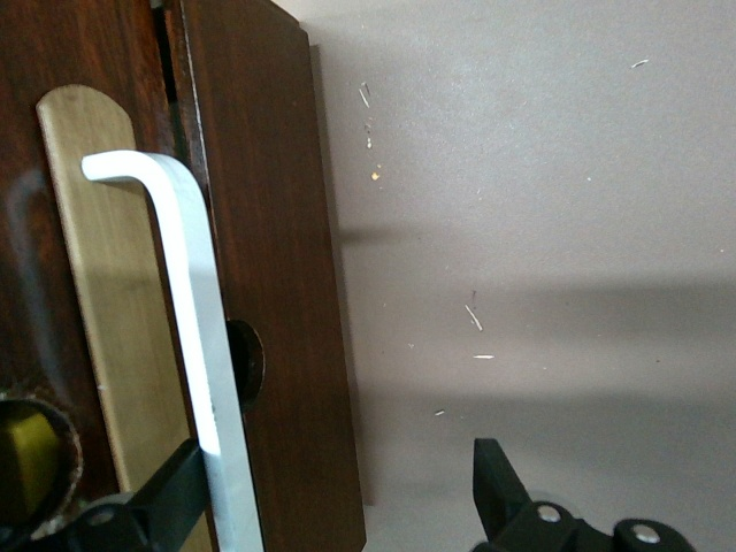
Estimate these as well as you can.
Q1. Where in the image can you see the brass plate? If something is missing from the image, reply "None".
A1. column 109, row 288

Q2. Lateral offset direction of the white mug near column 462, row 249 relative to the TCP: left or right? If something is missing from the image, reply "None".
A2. None

